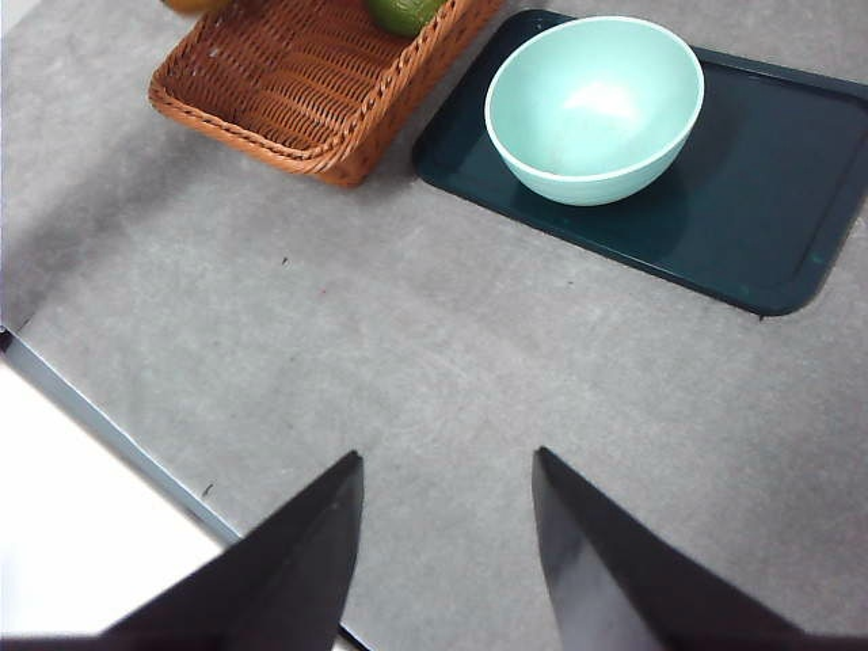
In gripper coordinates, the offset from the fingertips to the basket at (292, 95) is 12 centimetres to the left, 6 centimetres up and 41 centimetres forward.
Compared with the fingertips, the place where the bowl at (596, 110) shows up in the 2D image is higher.
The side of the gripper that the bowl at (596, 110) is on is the right.
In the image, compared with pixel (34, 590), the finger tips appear higher.
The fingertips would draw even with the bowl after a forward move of 32 centimetres.
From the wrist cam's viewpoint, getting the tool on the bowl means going up.
